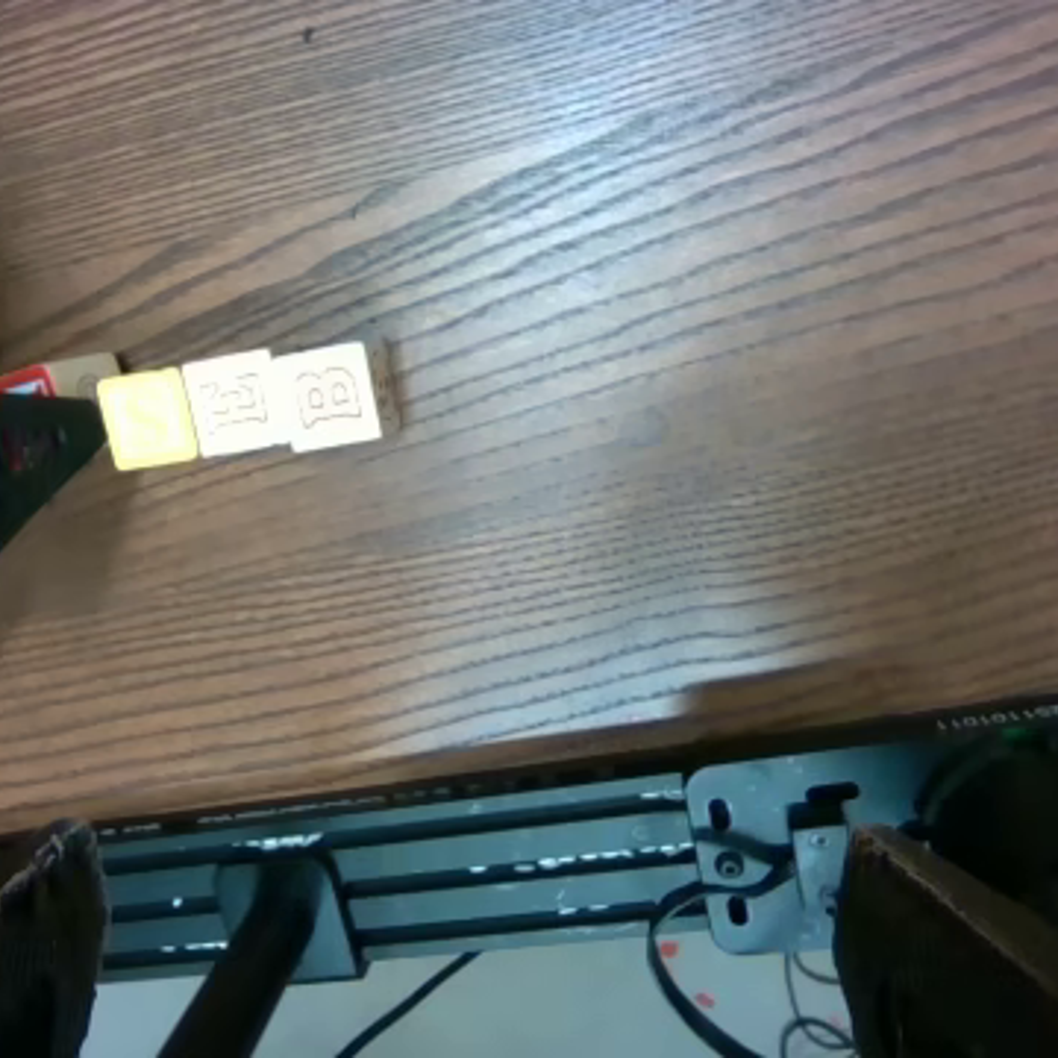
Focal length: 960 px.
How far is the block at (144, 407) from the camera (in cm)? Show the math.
True size ≈ 3.0 cm
Endpoints: (138, 374), (156, 466)
Size in the image = sqrt((156 - 138)^2 + (466 - 374)^2) = 94 px
Depth = focal length * true size / size in the image = 960 * 3.0 / 94 = 30.6 cm
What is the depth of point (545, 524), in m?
0.32
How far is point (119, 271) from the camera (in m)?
0.33
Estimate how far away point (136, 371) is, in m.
0.34
